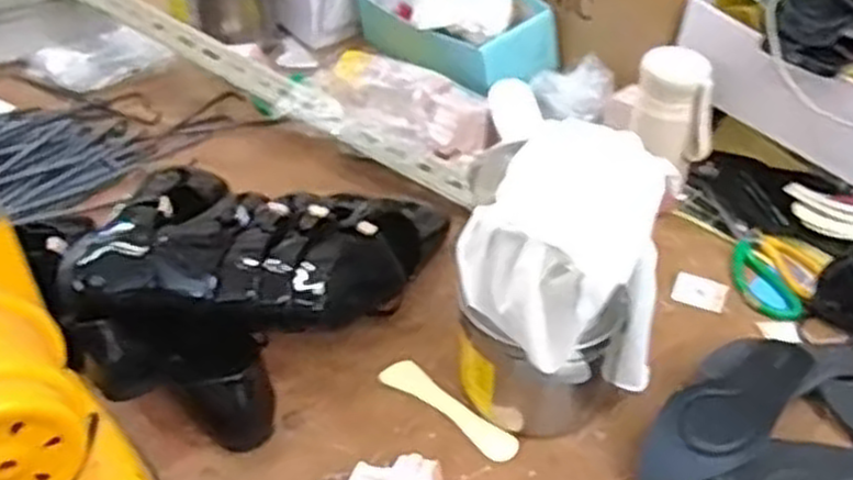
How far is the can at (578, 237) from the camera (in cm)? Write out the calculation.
Endpoints: (578, 119), (535, 437)
True size ≈ 24.9 cm
Apparent size = √((578 - 535)² + (437 - 119)²) = 321 px
Focal length ≈ 840 px
Depth = focal length · true size / apparent size = 840 · 24.9 / 321 = 65.2 cm
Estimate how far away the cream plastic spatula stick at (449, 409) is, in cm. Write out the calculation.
Endpoints: (388, 366), (515, 456)
True size ≈ 13.4 cm
Apparent size = √((515 - 388)² + (456 - 366)²) = 156 px
Depth = focal length · true size / apparent size = 840 · 13.4 / 156 = 72.2 cm
